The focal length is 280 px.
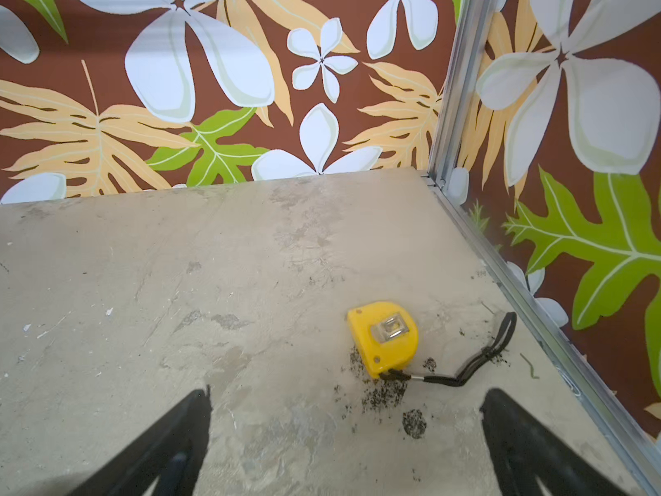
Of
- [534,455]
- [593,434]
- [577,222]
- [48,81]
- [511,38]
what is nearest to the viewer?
[534,455]

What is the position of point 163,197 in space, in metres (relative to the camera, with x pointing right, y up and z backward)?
(-0.256, 0.073, -0.444)

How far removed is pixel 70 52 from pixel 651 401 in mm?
702

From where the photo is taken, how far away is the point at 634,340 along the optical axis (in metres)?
0.23

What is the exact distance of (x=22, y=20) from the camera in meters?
0.34

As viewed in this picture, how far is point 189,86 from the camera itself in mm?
397

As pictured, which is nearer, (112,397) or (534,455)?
(534,455)

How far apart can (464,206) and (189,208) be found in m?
0.45

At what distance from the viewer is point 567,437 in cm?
19.8

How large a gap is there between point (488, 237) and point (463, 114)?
0.19 metres

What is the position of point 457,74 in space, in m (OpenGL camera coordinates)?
(0.195, 0.248, -0.415)

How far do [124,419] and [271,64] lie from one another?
40.7 cm

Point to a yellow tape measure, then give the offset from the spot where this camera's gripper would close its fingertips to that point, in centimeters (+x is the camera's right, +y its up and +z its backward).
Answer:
(380,337), offset (3.8, -2.1, -14.0)

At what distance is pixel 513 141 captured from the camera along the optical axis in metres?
0.35

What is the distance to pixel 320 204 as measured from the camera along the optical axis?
0.42 m

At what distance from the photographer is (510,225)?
0.37 m

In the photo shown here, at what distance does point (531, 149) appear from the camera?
323 mm
